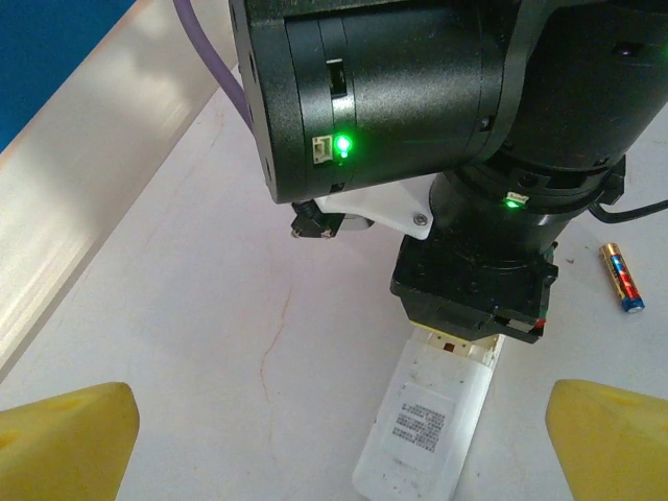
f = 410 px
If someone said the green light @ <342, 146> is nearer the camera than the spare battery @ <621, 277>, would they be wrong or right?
right
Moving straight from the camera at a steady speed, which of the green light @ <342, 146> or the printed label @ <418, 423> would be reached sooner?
the green light
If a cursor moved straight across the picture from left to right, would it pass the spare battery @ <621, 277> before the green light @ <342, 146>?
no
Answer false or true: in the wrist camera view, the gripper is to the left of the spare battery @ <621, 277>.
true
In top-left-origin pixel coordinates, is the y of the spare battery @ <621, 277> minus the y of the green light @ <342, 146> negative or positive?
positive
